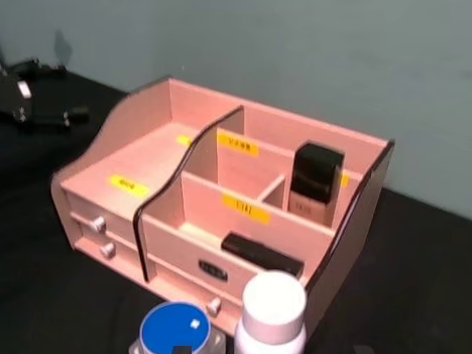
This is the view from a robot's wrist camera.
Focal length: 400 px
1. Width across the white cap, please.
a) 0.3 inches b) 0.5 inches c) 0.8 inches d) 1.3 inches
d
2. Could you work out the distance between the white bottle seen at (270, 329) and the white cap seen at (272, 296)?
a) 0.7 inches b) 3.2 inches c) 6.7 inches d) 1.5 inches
a
